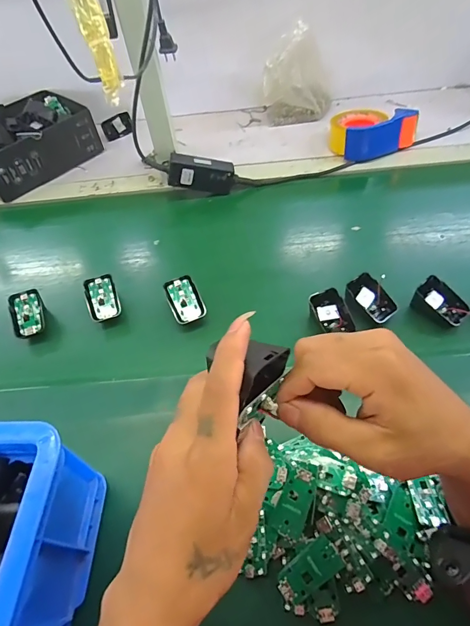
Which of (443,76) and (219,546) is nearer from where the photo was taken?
(219,546)

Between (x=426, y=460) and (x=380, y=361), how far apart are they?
61mm

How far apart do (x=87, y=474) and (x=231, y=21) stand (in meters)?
1.06

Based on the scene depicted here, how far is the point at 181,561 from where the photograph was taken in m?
0.19

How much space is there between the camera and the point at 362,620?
1.146ft

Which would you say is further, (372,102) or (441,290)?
(372,102)

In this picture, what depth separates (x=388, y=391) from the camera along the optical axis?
0.20 metres

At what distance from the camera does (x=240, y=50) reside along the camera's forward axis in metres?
0.98

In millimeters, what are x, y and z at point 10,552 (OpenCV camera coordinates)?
(-158, 168, 270)

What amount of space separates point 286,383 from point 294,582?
24.7cm

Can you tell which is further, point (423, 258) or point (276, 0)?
point (276, 0)

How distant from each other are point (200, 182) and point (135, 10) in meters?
0.26

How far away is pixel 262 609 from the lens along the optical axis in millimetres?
357

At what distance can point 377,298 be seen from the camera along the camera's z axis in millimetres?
527

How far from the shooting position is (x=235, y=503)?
206 millimetres

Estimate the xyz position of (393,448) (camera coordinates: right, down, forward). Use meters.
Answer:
(0.086, 0.074, 0.209)

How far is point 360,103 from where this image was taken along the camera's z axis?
2.920 feet

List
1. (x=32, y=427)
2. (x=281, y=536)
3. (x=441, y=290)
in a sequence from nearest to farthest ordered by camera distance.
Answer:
(x=32, y=427) → (x=281, y=536) → (x=441, y=290)

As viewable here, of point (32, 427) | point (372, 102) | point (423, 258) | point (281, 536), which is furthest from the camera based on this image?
point (372, 102)

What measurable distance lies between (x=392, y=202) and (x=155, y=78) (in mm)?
566

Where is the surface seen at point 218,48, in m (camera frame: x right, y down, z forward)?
(-0.042, -0.677, 0.982)

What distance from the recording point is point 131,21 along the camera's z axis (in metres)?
0.54

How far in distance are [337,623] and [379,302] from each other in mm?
362
